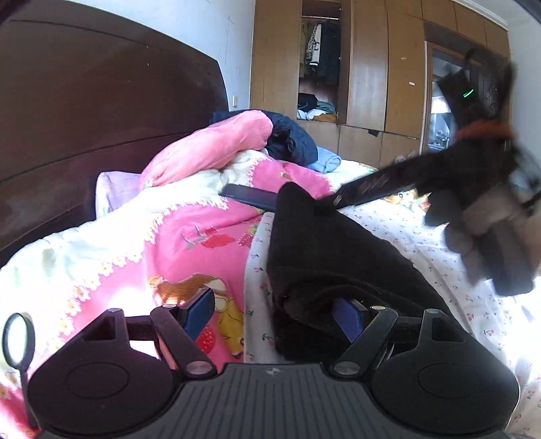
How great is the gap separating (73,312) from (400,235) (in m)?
0.566

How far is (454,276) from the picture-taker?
0.344 metres

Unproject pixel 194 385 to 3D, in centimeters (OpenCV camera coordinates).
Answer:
(-1.9, 3.7, 5.1)

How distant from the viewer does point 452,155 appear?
15.1 centimetres

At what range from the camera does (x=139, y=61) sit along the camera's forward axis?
546 millimetres

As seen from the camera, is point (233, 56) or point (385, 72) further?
point (385, 72)

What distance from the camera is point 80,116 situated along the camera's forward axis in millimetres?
387

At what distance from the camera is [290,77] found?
2014 mm

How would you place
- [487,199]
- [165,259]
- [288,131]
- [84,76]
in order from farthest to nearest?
[288,131] → [84,76] → [165,259] → [487,199]

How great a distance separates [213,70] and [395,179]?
1310 millimetres

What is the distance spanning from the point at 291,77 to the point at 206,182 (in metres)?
1.986

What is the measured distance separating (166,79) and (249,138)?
388 millimetres

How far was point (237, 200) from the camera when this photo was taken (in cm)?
55.8

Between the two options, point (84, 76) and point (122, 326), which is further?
point (84, 76)

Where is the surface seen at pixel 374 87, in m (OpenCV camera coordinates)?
(0.941, -1.331, 1.891)

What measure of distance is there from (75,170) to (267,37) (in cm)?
228.6

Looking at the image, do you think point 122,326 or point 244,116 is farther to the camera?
point 244,116

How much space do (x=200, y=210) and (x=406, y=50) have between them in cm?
251.6

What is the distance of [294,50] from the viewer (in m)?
1.883

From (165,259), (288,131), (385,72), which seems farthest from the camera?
(385,72)

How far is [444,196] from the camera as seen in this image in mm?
172

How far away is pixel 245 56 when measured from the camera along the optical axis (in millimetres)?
1820

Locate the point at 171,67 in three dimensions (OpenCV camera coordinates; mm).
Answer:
(-367, -606, 722)
